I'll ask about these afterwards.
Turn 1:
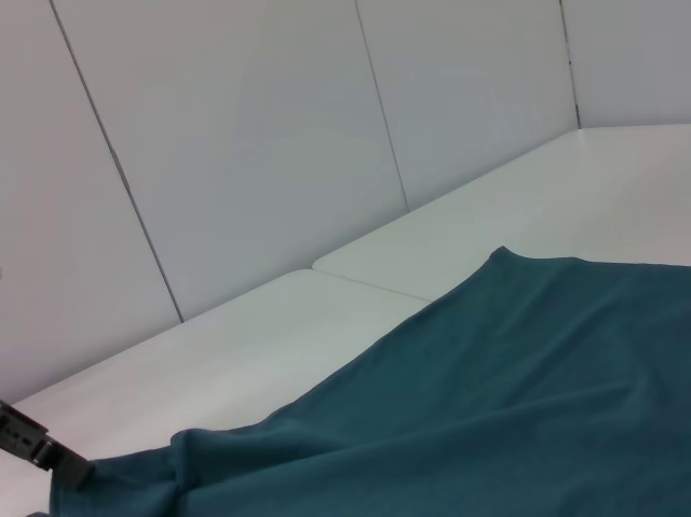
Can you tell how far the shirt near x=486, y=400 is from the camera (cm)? 47.6 cm.
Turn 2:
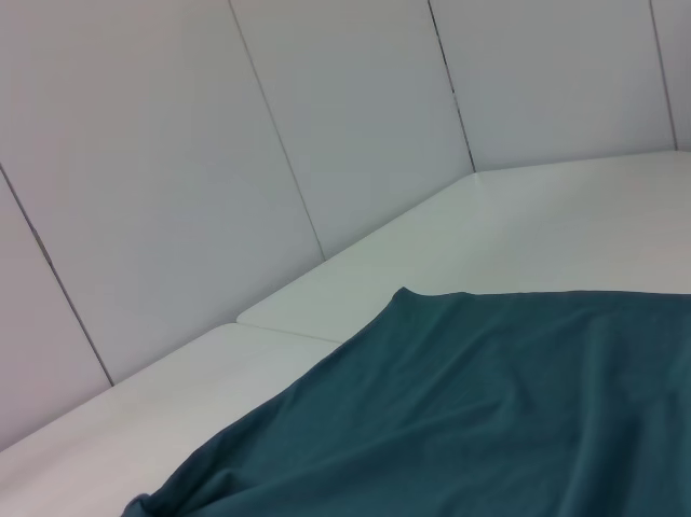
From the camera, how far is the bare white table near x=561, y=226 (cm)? 84.6 cm.
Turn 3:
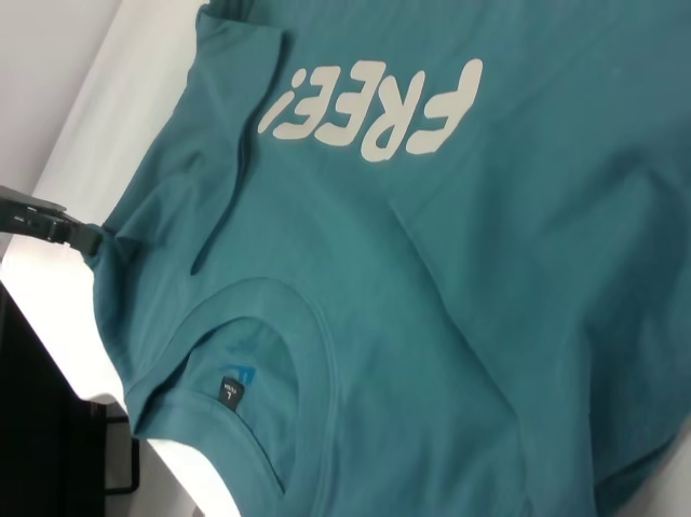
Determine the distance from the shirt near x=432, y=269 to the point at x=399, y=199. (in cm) 5.0 cm.
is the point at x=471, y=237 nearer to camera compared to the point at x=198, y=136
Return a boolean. True
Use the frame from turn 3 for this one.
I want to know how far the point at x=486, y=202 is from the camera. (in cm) 27.5 cm.
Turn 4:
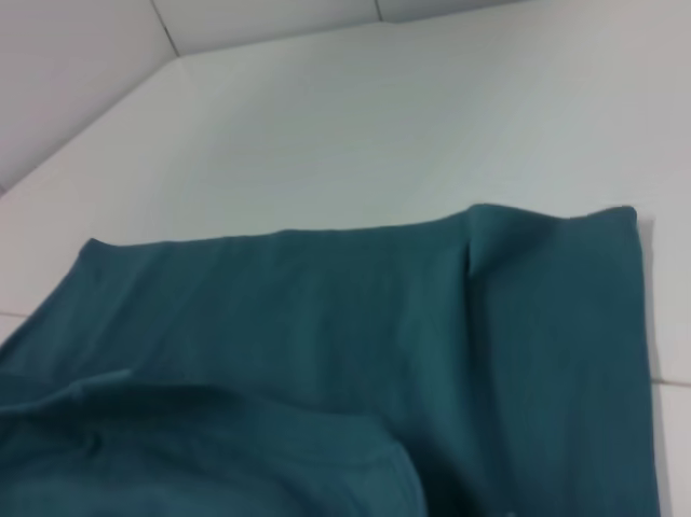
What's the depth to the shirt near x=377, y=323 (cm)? 42.6 cm.
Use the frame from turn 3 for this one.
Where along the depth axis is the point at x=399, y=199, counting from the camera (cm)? 31.7 cm.
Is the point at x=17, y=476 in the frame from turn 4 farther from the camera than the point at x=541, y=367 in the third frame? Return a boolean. True
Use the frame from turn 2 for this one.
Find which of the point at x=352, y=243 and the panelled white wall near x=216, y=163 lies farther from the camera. The point at x=352, y=243.
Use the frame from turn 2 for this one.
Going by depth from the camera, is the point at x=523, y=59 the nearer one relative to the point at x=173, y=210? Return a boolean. False
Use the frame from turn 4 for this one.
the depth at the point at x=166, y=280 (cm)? 55.5 cm.
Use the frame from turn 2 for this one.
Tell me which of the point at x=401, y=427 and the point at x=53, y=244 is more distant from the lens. The point at x=53, y=244.
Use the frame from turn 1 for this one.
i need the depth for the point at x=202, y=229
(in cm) 83.9 cm.
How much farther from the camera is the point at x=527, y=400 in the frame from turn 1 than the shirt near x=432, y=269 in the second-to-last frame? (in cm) 18.0 cm.
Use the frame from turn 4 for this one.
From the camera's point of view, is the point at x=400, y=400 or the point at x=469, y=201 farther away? The point at x=469, y=201.
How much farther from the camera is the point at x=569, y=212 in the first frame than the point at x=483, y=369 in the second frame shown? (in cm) 22.1 cm.
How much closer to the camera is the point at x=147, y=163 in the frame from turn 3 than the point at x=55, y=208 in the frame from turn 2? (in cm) 30.5 cm.
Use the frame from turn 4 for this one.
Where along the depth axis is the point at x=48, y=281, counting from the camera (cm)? 63.0 cm.
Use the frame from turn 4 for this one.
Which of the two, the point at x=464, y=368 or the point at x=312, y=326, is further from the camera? The point at x=312, y=326.
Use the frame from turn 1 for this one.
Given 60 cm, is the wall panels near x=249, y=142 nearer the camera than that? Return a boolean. False
